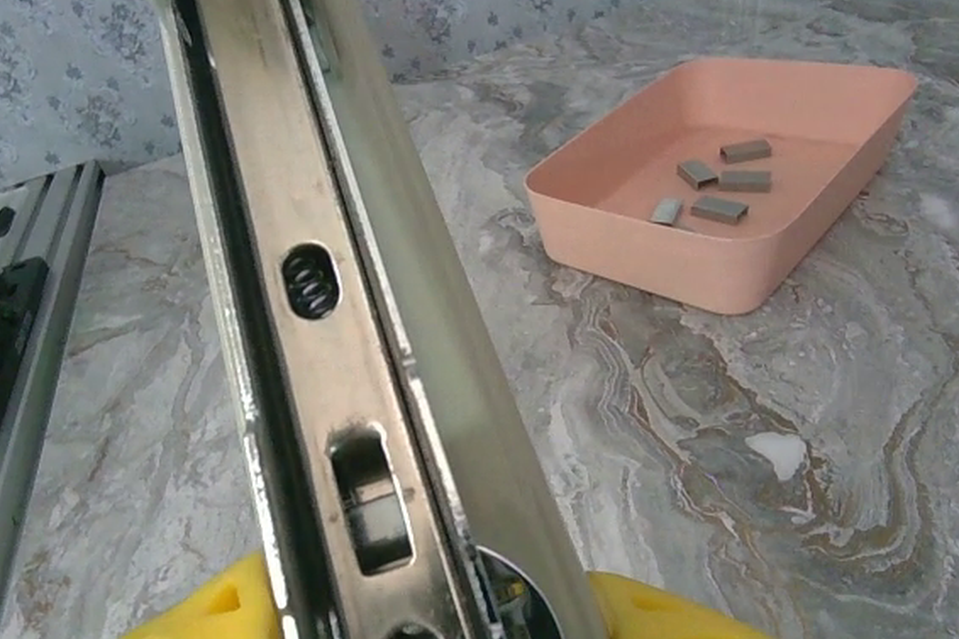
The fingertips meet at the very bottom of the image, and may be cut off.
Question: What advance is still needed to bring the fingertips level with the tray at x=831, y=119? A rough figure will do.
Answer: about 32 cm

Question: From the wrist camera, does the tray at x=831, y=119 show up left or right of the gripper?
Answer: right

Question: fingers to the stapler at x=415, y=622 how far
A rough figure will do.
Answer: about 3 cm

